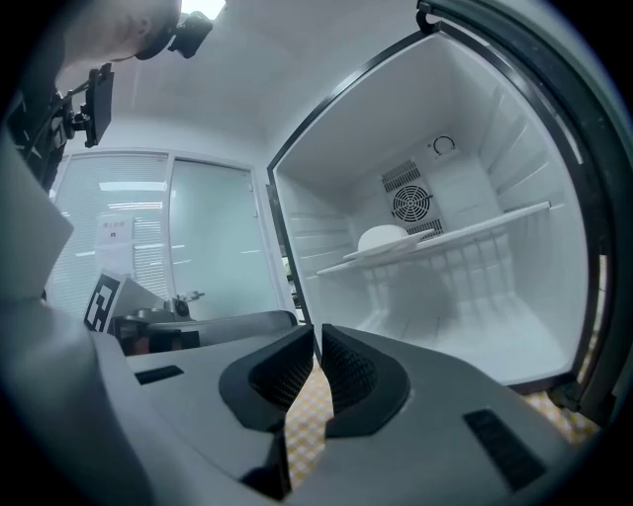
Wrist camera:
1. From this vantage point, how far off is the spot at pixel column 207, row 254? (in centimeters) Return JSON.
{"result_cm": 109.8}
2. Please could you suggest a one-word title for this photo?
Refrigerator
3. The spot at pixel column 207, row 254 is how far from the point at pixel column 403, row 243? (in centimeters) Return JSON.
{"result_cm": 138.2}
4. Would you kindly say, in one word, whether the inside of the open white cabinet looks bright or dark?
Bright
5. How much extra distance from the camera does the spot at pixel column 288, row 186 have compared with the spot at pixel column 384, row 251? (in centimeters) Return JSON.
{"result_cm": 10.1}
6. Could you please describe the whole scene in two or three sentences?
A gripper with black, textured jaws is in front of an open, white-lined cabinet that looks like a small fridge, with a shelf holding a white, rounded item and a round fan grille on the back wall. To the left are frosted glass panels with blinds, and part of a person with dark equipment is visible at the upper left. A strip of yellow and white checkered surface shows between the jaws.
